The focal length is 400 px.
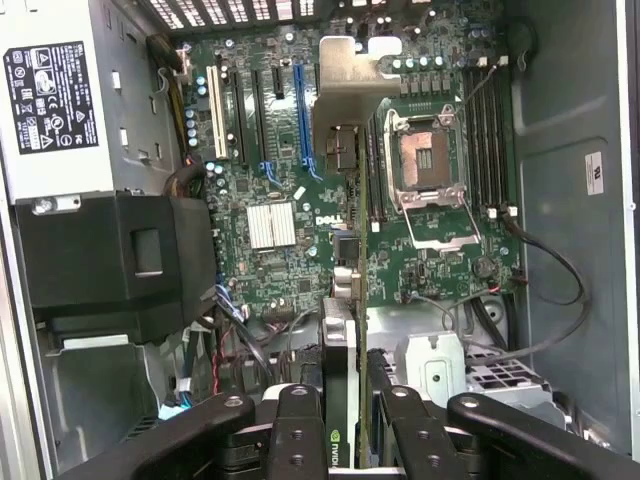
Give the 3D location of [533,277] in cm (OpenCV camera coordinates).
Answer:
(20.9, 3.2, 38.1)

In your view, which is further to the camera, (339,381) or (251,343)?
(251,343)

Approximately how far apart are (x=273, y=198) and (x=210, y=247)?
0.08m

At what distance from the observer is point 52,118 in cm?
24.2

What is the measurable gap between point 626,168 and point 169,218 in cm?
30.3

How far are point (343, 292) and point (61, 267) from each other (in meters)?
0.20

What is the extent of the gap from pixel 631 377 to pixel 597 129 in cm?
17.2

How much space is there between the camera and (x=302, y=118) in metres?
0.38

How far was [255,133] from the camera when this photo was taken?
38.7cm

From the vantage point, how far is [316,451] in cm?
7.7

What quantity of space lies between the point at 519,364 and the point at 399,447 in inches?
13.90

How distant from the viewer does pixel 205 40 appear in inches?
14.94

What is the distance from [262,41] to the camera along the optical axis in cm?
38.0

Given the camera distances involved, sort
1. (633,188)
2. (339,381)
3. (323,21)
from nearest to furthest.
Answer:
(339,381)
(633,188)
(323,21)

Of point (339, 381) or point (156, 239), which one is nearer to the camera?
point (339, 381)

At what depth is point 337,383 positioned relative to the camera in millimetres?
129

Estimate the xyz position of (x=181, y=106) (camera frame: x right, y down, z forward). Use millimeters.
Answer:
(-131, -132, 373)

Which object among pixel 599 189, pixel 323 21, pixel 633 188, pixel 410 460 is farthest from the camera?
pixel 323 21

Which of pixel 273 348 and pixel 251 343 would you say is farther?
pixel 273 348

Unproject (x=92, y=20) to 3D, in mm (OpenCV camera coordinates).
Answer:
(-141, -140, 243)

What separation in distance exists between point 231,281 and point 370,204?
15.8cm

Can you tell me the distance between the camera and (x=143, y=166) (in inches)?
11.64

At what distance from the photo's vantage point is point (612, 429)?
0.29 meters
